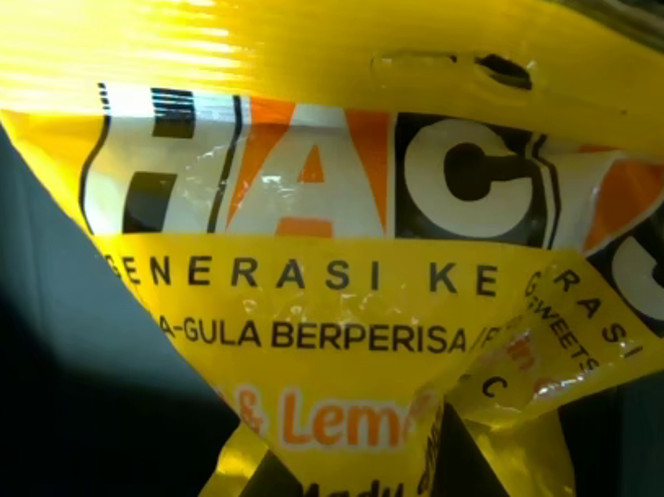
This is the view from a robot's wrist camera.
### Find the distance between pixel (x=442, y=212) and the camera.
Maybe 0.071 meters.

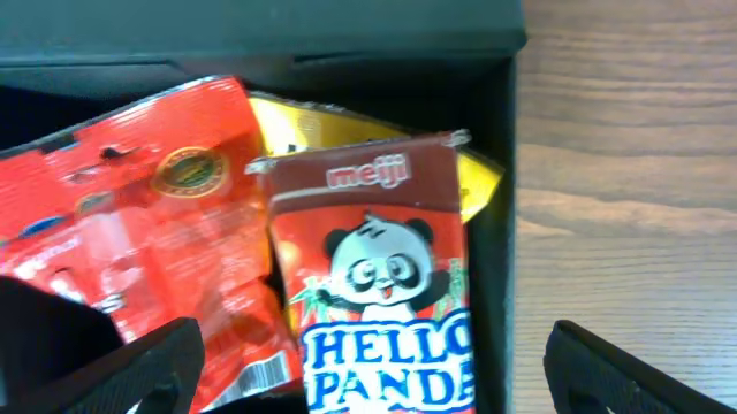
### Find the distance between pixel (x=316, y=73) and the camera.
Maybe 0.145 meters.

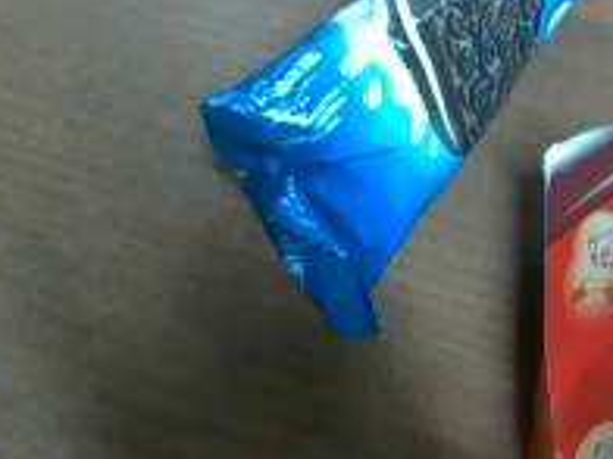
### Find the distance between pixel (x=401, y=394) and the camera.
Maybe 0.210 meters.

